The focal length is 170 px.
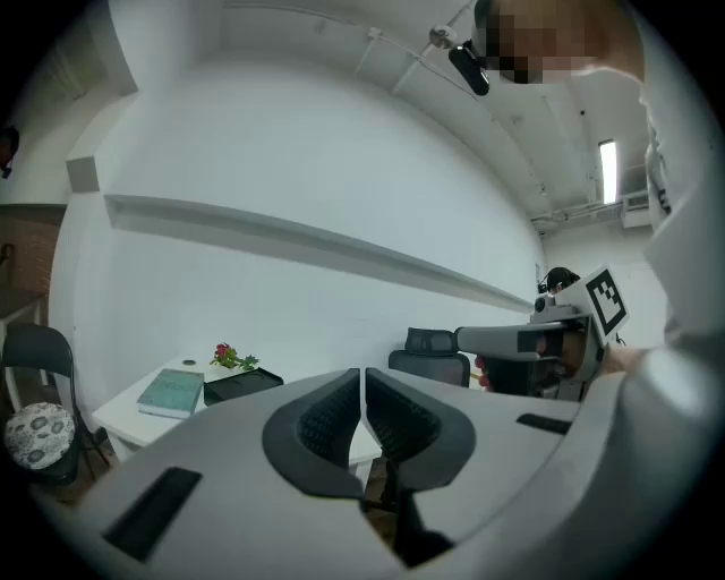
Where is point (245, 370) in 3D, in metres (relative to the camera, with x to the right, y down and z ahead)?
(-0.479, 0.341, 0.578)

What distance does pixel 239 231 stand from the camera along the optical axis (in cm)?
72.7

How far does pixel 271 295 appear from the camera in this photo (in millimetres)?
792

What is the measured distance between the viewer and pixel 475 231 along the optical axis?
1377 millimetres

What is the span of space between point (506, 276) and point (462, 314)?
888mm

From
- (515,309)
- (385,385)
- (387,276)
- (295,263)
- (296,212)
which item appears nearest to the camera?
(385,385)

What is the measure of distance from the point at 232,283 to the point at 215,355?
1.124 ft

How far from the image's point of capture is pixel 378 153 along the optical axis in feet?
3.115

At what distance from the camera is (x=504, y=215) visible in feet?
6.006

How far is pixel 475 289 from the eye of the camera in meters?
1.562

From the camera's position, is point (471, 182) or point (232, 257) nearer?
point (232, 257)

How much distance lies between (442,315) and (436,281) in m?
0.285

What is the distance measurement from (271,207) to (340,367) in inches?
35.49

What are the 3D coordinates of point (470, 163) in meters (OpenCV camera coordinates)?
(1.257, -1.446, 1.536)

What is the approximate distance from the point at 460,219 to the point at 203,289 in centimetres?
181.5

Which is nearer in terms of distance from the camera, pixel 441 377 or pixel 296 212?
pixel 296 212

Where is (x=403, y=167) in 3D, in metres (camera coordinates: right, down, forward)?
(0.289, -0.848, 1.039)

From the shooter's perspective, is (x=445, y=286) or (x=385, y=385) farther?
(x=445, y=286)

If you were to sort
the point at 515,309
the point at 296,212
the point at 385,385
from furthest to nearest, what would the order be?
the point at 515,309 → the point at 296,212 → the point at 385,385

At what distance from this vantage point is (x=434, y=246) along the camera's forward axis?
42.87 inches

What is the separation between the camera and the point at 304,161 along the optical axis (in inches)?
28.71

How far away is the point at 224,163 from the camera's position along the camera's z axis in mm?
558

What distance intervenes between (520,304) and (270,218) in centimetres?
340.9
